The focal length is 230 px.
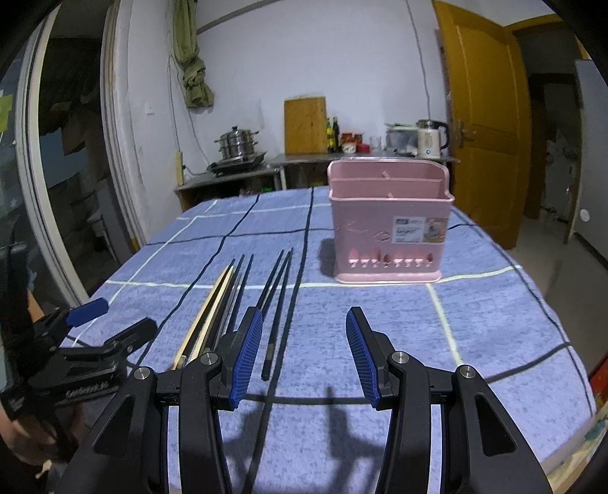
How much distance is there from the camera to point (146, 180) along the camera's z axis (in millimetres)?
1034

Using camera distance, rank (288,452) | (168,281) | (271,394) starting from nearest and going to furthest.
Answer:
(288,452)
(271,394)
(168,281)

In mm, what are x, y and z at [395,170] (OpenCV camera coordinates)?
(122, -109, 271)

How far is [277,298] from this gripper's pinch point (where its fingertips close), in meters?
0.13

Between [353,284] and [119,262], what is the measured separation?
82.71 inches

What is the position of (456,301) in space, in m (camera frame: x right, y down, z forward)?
(0.166, 0.050, 0.207)

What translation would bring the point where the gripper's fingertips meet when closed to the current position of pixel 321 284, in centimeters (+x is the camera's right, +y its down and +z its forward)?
(2.3, -0.2, 14.0)

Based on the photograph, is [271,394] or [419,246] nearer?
[271,394]

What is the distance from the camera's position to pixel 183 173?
4.247 feet

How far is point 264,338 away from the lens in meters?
0.21

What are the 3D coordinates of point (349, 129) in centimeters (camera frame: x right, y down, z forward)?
(32.4, -84.0, 136.9)

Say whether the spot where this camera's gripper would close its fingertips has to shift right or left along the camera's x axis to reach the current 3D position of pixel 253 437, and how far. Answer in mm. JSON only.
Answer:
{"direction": "left", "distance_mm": 34}

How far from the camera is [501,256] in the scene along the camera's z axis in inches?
9.81

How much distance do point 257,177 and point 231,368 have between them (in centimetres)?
129.1

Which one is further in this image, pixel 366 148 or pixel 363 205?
pixel 366 148

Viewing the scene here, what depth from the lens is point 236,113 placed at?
4.526 ft

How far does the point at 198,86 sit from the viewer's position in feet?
3.93

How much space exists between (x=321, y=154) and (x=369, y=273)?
1.25 meters

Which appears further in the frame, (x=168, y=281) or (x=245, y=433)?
(x=168, y=281)

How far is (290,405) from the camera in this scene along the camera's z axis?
0.477 ft

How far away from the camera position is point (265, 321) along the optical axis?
0.23 metres

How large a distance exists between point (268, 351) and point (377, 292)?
0.430ft

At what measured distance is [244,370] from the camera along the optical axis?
78mm

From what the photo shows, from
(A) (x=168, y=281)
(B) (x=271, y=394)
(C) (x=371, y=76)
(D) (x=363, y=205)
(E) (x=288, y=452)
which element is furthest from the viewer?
(C) (x=371, y=76)

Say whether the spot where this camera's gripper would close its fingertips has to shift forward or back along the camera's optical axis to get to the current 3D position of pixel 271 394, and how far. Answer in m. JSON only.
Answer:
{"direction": "forward", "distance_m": 0.025}

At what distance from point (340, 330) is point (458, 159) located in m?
1.44

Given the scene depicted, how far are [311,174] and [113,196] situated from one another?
4.618 ft
